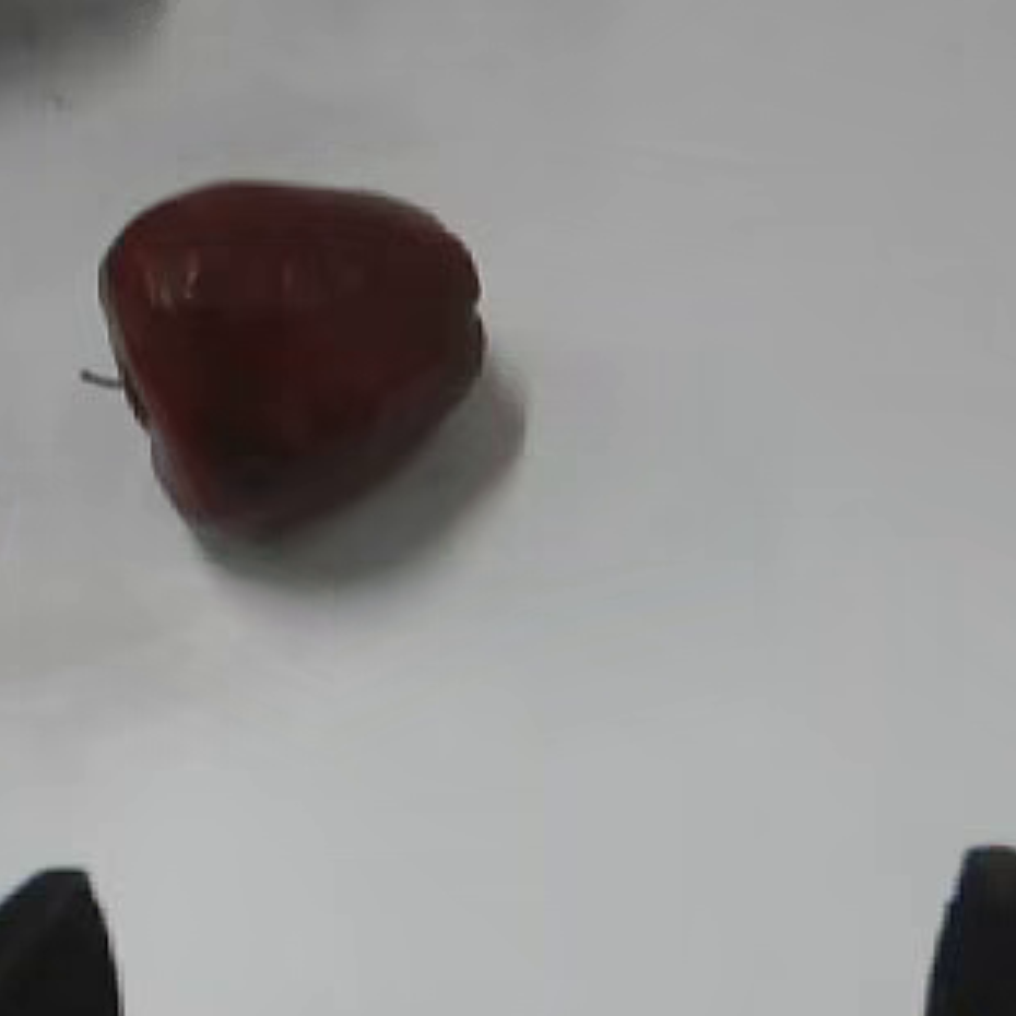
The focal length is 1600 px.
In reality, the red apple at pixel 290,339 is 7.8 centimeters wide.
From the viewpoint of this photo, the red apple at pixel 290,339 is 32.1 centimeters away.
